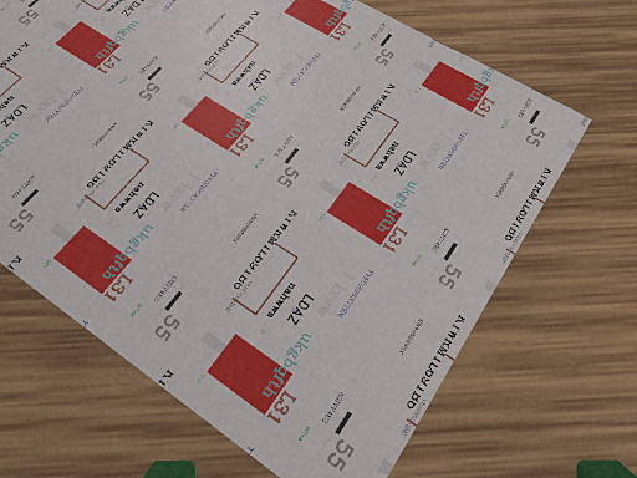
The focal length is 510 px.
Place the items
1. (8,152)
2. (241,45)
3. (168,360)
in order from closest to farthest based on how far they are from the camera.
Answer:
(168,360), (8,152), (241,45)

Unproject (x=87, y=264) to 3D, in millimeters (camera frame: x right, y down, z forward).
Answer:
(-97, 11, 214)

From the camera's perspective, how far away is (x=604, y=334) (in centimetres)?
20.4

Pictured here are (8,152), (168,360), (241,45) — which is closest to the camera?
(168,360)

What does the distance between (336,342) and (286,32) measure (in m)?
0.161

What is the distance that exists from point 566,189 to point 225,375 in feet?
0.554

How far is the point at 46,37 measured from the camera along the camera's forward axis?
260 mm

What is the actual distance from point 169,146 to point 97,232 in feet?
0.167

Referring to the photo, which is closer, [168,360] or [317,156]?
[168,360]

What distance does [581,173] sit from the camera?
0.232m

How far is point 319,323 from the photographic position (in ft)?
0.672

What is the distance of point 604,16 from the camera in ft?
0.877

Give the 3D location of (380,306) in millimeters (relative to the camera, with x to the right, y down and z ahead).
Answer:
(25, 28, 208)

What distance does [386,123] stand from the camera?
0.241 m

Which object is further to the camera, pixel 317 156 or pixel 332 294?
pixel 317 156

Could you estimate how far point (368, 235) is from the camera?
0.219 metres

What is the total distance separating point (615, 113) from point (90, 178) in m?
0.249

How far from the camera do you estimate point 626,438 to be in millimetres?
189

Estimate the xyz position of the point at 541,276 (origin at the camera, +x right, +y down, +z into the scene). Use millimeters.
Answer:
(94, 16, 213)

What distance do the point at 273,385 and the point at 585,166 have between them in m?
0.171

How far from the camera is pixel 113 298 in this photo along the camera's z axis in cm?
20.8

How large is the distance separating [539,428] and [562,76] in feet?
0.554
